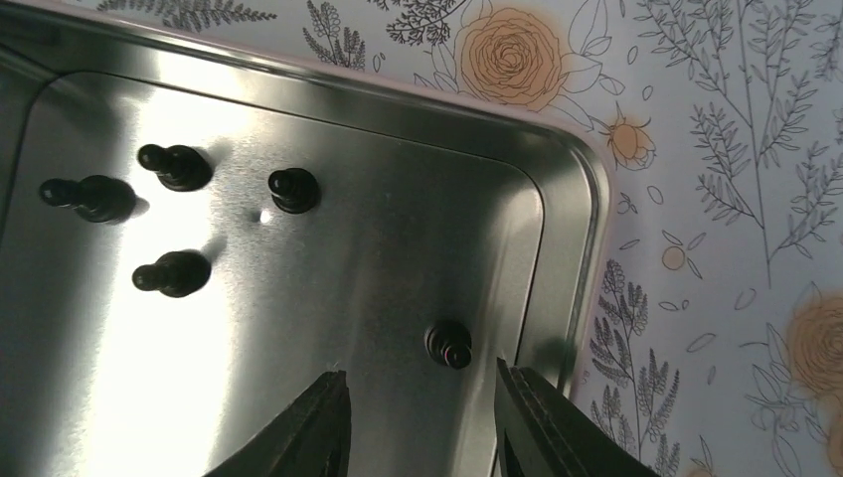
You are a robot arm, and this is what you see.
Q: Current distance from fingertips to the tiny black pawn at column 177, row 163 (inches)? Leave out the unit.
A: 4.2
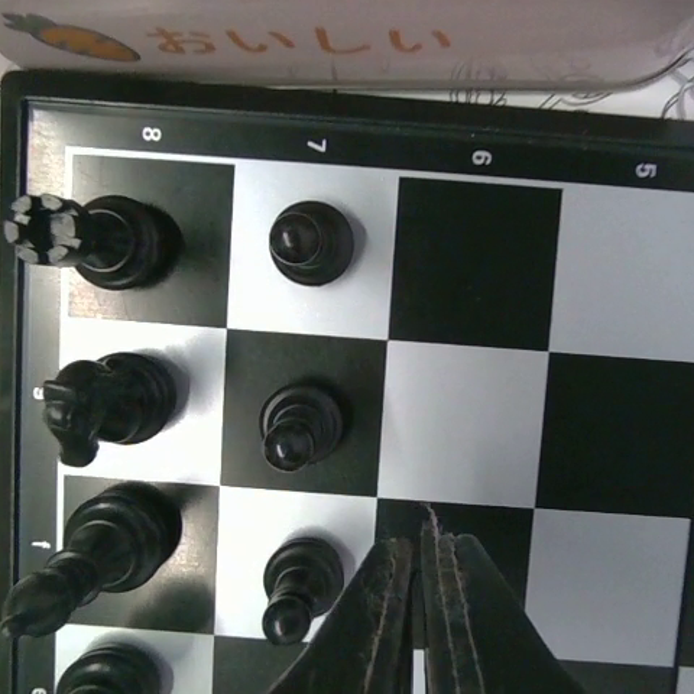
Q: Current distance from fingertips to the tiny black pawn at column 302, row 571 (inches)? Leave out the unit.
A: 1.3
